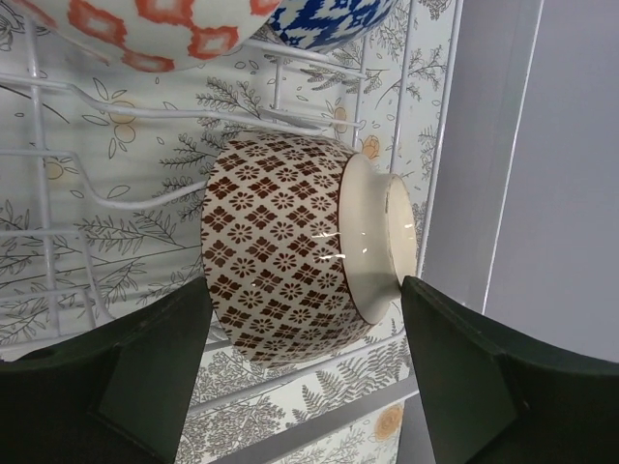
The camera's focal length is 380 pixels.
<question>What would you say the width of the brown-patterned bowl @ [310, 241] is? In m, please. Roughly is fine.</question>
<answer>0.09 m.</answer>
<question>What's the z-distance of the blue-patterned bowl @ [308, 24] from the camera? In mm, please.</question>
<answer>149 mm.</answer>
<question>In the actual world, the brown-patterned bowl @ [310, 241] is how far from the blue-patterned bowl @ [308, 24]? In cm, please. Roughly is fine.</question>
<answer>9 cm.</answer>
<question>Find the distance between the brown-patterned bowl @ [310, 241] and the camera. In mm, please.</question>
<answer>135 mm.</answer>
